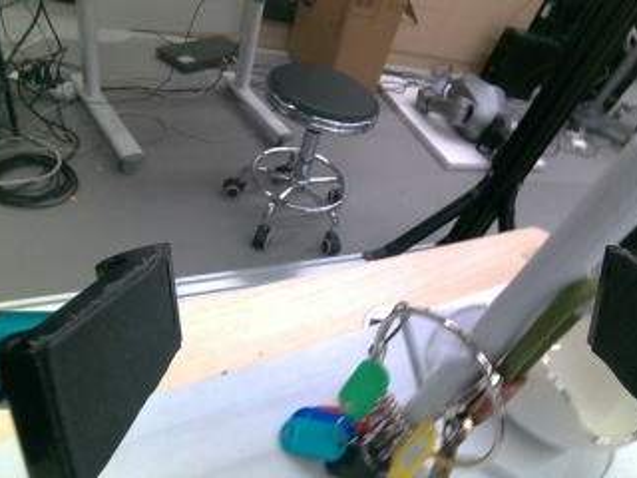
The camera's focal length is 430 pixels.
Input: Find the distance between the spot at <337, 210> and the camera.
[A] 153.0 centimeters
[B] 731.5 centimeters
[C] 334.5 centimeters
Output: A
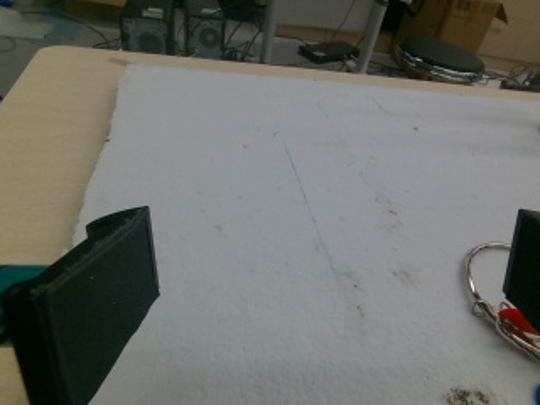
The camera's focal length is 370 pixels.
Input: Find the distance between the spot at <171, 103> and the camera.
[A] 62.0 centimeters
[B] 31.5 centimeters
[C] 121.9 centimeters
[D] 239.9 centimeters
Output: B
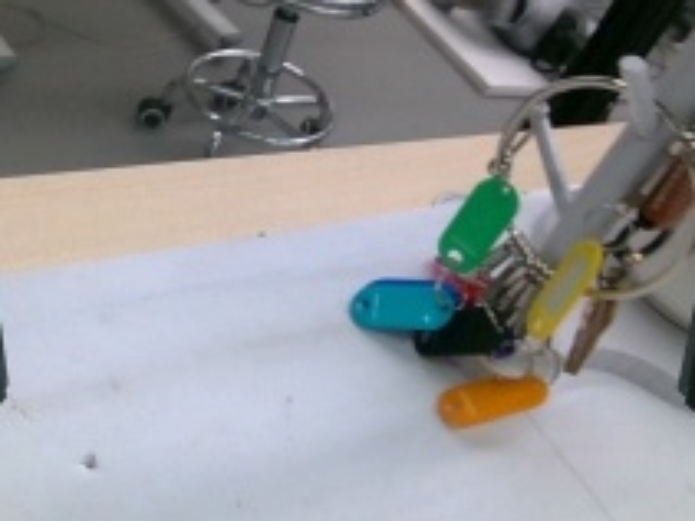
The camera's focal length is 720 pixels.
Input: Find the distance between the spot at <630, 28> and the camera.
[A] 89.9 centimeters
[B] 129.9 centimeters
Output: B
